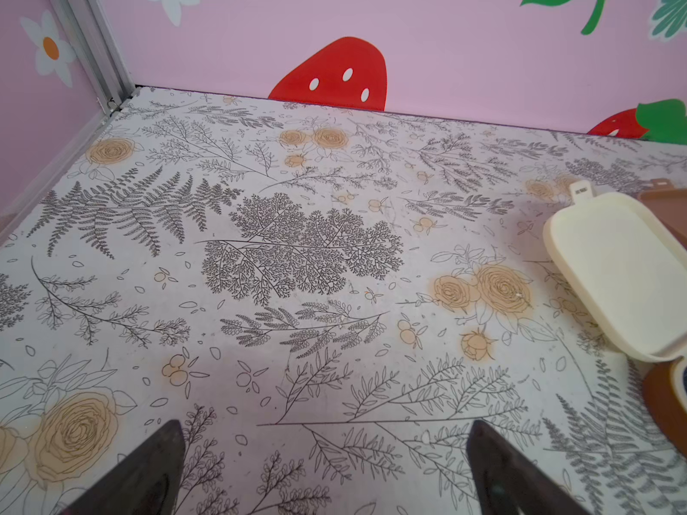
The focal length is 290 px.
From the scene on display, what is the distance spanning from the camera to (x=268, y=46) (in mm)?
347

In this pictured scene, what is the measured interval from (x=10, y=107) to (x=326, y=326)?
0.354m

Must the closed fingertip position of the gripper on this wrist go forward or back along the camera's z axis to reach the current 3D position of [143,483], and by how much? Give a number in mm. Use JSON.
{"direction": "back", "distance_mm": 27}

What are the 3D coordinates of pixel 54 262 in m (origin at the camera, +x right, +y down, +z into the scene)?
(-0.206, 0.003, 0.195)

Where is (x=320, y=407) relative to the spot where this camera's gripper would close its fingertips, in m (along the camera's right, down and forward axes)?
(-0.009, 0.023, 0.060)

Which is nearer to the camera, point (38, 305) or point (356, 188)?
point (38, 305)

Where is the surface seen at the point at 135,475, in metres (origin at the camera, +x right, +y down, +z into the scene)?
(-0.050, 0.049, 0.065)

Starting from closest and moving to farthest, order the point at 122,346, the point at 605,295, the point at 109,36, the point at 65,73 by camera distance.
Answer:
the point at 122,346 → the point at 605,295 → the point at 65,73 → the point at 109,36

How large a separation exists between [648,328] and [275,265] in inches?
9.98

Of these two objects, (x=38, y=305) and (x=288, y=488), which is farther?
(x=38, y=305)

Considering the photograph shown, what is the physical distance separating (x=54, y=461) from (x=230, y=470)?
0.084m

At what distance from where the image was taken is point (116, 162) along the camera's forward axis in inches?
10.57

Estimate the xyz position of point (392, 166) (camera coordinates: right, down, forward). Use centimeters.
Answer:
(4.8, -8.5, 29.5)

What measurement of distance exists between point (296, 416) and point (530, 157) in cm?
34.2

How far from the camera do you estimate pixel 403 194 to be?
27.0cm

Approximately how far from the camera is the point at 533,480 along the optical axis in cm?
7.1

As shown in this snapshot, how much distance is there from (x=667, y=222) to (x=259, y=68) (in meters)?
0.443

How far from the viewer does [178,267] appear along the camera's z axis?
7.90 inches

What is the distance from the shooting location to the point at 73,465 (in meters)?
0.127

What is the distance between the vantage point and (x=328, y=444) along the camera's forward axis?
14.3 centimetres

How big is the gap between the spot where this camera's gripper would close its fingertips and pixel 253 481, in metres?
0.071

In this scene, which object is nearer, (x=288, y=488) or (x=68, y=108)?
(x=288, y=488)

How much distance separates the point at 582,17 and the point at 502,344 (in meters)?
0.362

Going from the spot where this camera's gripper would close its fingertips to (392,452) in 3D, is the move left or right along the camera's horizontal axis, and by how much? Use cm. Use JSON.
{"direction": "right", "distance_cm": 2.9}

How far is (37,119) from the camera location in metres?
0.281

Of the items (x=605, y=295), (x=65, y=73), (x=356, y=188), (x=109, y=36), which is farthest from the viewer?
(x=109, y=36)

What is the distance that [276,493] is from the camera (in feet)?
0.426
